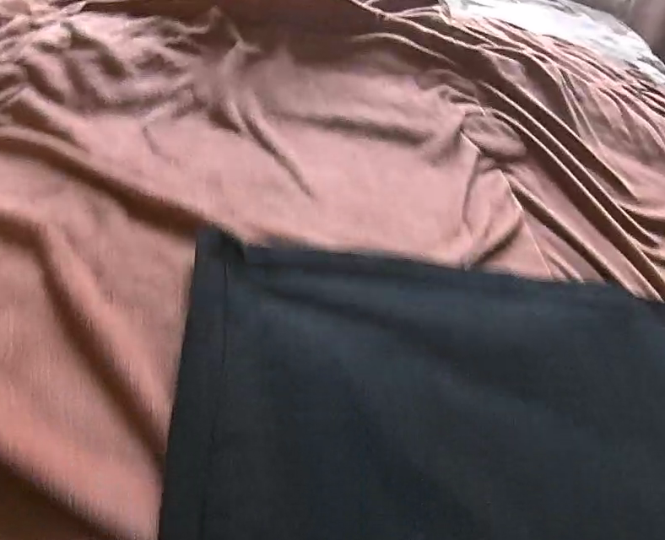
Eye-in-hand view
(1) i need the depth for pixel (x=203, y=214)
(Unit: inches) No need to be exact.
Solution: around 9 in
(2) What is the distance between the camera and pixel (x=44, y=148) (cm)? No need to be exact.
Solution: around 27 cm
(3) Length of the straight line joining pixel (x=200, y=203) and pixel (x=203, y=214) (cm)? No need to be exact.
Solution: around 2 cm
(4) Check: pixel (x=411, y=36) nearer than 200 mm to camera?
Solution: no
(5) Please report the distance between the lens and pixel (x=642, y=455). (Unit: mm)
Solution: around 191 mm
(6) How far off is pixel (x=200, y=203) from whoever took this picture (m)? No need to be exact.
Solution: around 0.26 m
